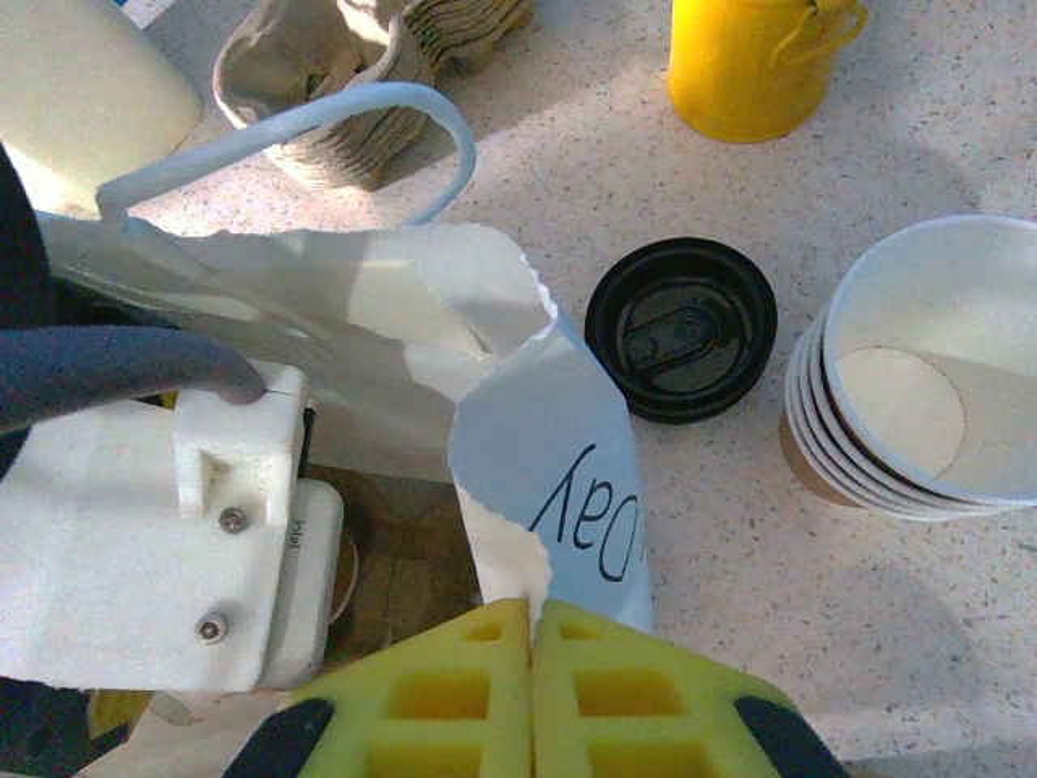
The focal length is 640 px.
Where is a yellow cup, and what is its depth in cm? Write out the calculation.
Position in the image: (751, 60)
Edge pixels: (669, 71), (830, 71)
Size in the image = 830 - 669 = 161 px
Actual size ≈ 8.4 cm
Depth = focal length · actual size / size in the image = 640 · 8.4 / 161 = 33.4 cm
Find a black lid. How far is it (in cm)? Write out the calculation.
Position in the image: (682, 316)
Edge pixels: (638, 249), (735, 403)
Size in the image = √((735 - 638)² + (403 - 249)²) = 182 px
Actual size ≈ 9.0 cm
Depth = focal length · actual size / size in the image = 640 · 9.0 / 182 = 31.6 cm
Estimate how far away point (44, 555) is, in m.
0.12
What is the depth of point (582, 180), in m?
0.38
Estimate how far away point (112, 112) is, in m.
0.41
